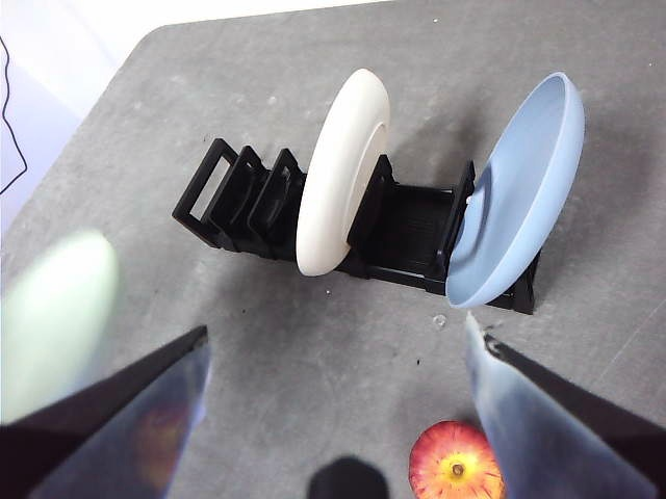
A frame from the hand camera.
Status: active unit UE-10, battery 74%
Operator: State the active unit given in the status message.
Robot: UE-10
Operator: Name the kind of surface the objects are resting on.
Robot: A grey, slightly marked tabletop
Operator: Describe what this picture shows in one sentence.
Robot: A gripper's view of a grey surface with a black dish rack holding a white dish and a light blue dish, with a red and yellow apple nearby.
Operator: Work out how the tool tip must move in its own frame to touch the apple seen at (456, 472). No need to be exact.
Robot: right: 81 mm / down: 195 mm / forward: 137 mm
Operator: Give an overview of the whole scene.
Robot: A black rack stands on a grey surface, with a white dish and a light blue dish propped upright in it. A red and yellow apple sits near the bottom edge, between the blurry gripper fingers. A pale green object, out of focus, is at the left.
